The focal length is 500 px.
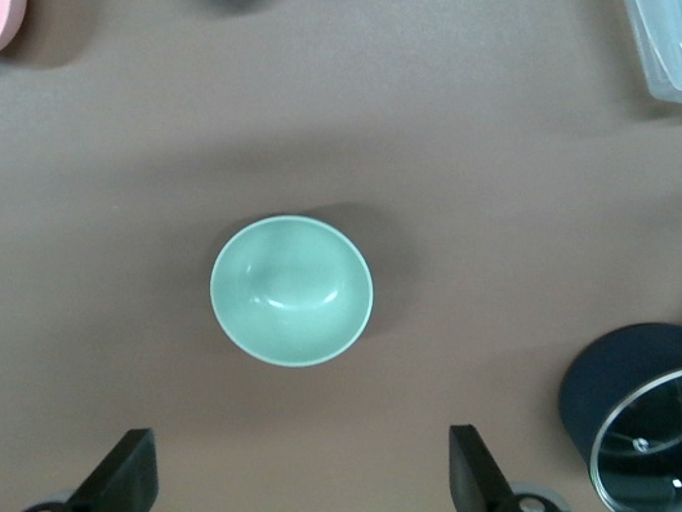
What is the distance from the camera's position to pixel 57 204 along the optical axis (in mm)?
447

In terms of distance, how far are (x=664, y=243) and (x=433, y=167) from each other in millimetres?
218

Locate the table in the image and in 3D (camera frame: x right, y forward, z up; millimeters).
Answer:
(303,468), at (-41, 546, -233)

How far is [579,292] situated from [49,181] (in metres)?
0.492

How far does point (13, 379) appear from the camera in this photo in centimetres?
51.7

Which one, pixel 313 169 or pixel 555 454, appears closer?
pixel 313 169

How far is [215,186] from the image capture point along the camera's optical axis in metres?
0.437

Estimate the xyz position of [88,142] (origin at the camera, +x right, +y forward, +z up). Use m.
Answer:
(-0.219, 0.426, 0.098)

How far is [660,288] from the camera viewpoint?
45.7cm

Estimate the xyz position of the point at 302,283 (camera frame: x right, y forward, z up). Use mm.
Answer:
(-36, 466, -25)

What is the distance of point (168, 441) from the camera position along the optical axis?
1.769 ft

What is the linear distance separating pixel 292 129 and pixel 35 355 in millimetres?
353

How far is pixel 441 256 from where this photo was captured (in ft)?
1.490

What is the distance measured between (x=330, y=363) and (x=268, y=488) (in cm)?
17.9

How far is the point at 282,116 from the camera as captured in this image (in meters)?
0.414

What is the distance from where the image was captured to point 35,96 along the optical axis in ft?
1.357

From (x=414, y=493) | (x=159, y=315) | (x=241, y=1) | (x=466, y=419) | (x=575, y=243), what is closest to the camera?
(x=241, y=1)

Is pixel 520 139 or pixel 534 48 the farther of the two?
pixel 520 139
